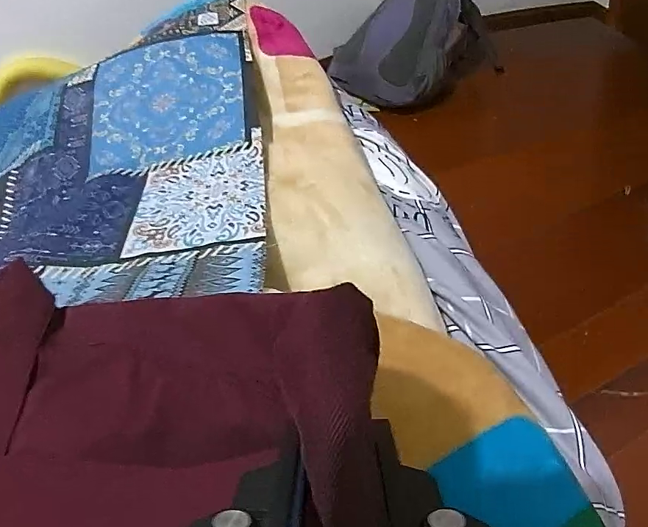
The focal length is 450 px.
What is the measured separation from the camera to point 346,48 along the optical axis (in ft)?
4.146

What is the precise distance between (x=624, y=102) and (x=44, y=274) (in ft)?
4.920

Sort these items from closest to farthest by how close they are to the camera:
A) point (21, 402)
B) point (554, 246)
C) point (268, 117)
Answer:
1. point (21, 402)
2. point (268, 117)
3. point (554, 246)

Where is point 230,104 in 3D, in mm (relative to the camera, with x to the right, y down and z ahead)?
(-107, -186, 495)

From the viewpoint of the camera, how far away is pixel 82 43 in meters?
1.071

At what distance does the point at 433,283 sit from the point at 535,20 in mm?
1620

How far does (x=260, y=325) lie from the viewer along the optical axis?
207 millimetres

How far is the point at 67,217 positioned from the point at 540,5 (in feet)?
5.925

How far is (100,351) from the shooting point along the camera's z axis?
0.217m

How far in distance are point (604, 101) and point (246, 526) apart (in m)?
1.493

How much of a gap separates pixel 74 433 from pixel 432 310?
0.266m

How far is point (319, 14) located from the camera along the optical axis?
128.1 cm

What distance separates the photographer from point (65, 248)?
0.366 meters

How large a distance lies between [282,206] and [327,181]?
0.058 m

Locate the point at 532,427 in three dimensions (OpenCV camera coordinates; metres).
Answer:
(0.106, 0.080, 0.201)

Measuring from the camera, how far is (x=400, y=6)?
110.5 centimetres

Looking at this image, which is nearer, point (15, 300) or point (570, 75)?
point (15, 300)

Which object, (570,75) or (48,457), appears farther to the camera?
(570,75)

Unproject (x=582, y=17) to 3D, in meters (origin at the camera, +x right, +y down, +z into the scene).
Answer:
(1.072, -1.087, 1.491)

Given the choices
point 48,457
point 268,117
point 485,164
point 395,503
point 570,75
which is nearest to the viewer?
point 395,503

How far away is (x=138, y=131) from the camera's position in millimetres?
489

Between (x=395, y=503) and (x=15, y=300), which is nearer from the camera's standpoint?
(x=395, y=503)

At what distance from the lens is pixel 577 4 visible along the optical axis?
1454 mm
